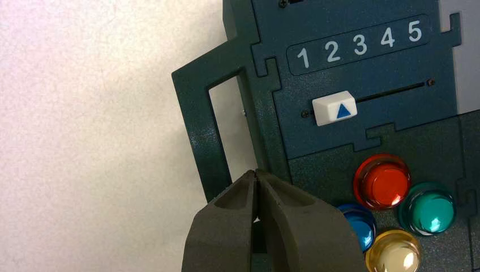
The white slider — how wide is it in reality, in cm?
Just about 2.0cm.

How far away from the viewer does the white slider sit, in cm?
11.6cm, roughly.

